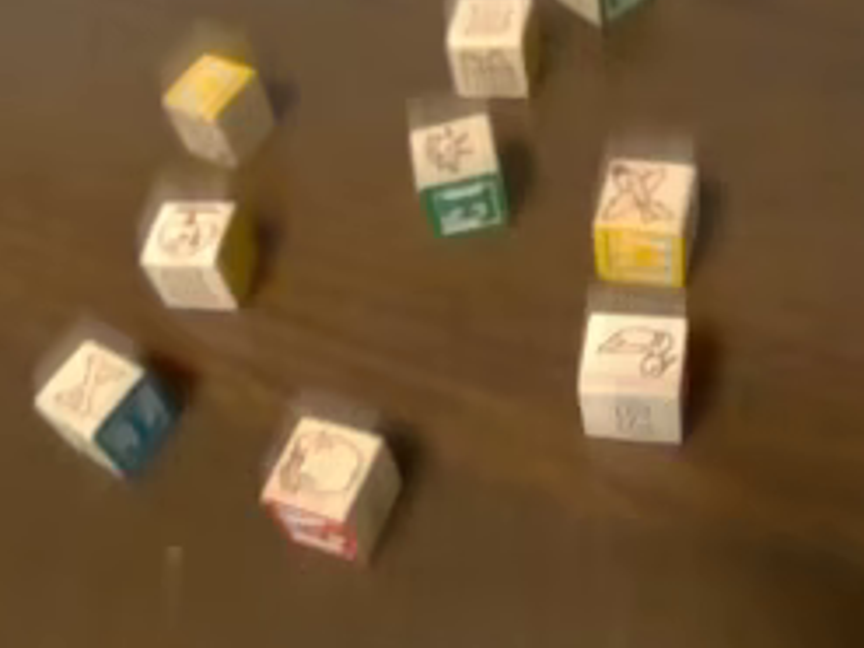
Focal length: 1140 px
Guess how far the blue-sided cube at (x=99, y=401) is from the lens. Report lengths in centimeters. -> Approximately 37.8cm
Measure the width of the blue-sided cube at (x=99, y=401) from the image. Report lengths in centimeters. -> Approximately 4.7cm
